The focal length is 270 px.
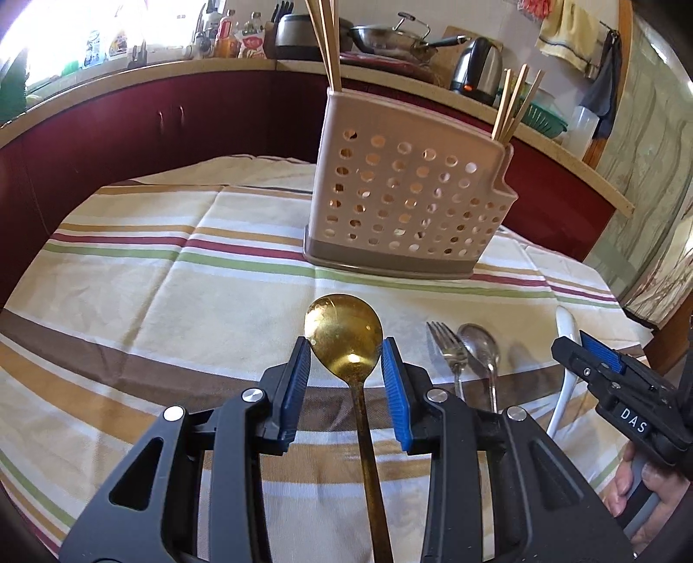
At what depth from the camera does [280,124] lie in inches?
30.86

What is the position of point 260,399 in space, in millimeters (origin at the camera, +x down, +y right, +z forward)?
(36, -26, 72)

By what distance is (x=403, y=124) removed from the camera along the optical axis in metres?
0.152

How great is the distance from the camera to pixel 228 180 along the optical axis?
0.344 meters

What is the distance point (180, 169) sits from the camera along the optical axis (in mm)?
368

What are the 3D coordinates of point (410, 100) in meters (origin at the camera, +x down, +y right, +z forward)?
(-0.449, 0.159, 0.546)

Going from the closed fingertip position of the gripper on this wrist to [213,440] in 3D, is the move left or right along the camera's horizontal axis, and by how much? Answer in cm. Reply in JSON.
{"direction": "left", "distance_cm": 3.9}

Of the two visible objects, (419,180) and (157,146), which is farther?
(157,146)

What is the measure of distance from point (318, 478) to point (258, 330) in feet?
0.352

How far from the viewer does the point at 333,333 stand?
0.123 m

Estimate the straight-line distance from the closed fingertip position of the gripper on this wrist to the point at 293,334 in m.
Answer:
0.064

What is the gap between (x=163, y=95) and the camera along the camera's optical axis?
413mm

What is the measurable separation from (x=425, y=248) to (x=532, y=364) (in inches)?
6.15

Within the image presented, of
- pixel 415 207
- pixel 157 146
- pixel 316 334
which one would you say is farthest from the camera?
pixel 157 146

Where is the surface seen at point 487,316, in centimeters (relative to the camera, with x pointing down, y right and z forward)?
(3.6, 13.8, 23.5)

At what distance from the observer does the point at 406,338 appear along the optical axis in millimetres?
200

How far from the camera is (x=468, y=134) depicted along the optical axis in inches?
6.05

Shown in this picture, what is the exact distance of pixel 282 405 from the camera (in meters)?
0.073

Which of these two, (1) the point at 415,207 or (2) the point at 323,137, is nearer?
(2) the point at 323,137

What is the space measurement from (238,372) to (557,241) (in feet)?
2.497

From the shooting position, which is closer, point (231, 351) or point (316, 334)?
point (316, 334)

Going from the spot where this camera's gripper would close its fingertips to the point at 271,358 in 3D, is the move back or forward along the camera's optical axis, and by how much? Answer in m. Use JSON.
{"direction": "forward", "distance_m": 0.035}

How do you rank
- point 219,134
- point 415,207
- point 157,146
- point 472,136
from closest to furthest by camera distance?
point 472,136, point 415,207, point 157,146, point 219,134

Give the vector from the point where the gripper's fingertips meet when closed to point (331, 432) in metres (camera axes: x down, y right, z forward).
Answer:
(0.055, -0.009, 0.008)

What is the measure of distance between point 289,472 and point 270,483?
0.043 feet

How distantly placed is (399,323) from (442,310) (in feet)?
0.162

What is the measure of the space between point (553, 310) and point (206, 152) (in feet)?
2.903
